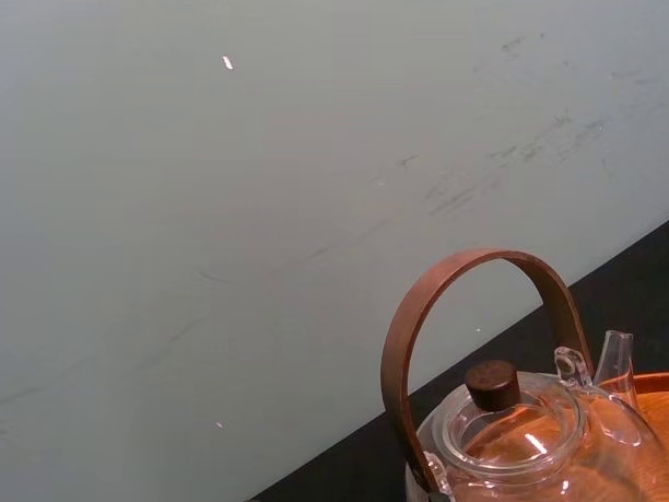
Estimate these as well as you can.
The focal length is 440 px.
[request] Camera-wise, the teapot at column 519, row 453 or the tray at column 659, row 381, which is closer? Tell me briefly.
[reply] The teapot is the nearer one.
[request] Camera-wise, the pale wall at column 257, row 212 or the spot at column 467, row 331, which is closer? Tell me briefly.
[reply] The pale wall at column 257, row 212 is the nearer one.
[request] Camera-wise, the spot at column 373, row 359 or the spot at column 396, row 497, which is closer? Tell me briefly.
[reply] The spot at column 396, row 497 is the nearer one.
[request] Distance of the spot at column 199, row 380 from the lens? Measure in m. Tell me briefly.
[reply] 0.403 meters.
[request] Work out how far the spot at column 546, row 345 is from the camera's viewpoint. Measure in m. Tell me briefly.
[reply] The spot at column 546, row 345 sits about 0.422 meters away.
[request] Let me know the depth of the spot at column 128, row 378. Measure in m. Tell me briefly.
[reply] Around 0.388 meters.
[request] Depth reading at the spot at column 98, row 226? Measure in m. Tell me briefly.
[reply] Depth: 0.362 meters.
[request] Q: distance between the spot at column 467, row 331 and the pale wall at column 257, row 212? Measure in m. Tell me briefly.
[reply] My estimate is 0.257 meters.
